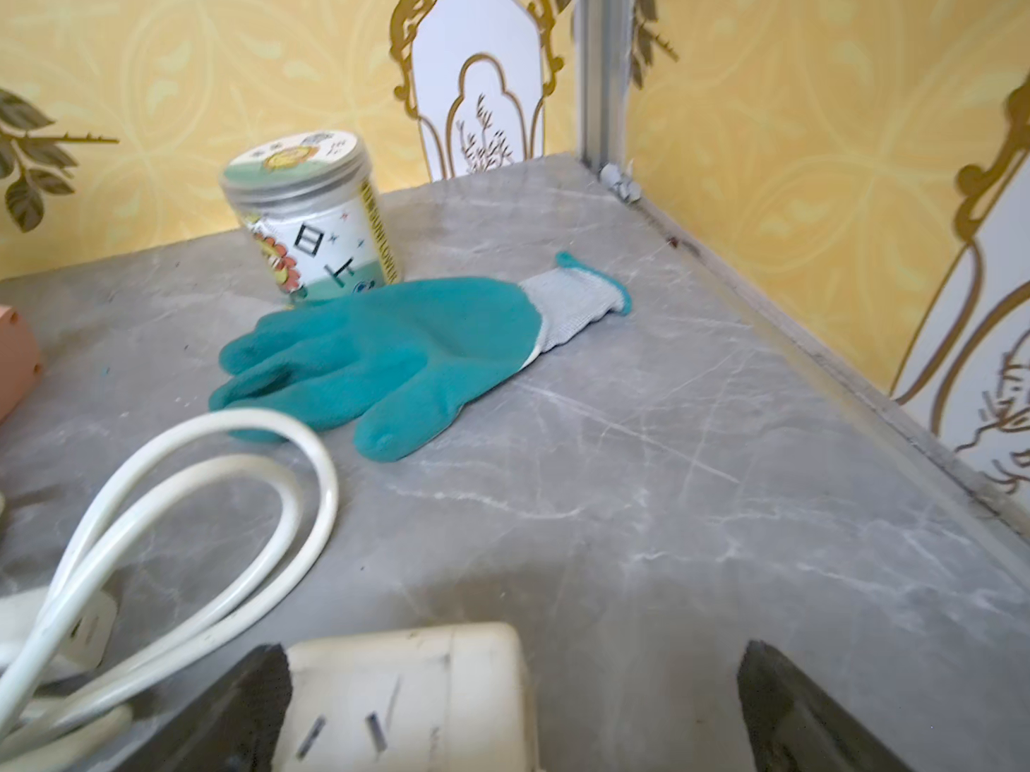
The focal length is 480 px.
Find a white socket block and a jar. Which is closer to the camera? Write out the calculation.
White socket block: pixel (406, 712), depth ≈ 10.1 cm
Jar: pixel (310, 214), depth ≈ 26.4 cm
Depths: 10.1 < 26.4
Closer to the camera: white socket block
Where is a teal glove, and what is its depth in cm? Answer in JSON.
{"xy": [399, 356], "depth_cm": 24.9}
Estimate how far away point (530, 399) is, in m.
0.243
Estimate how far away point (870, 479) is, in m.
0.194
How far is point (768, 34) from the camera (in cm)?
30.0
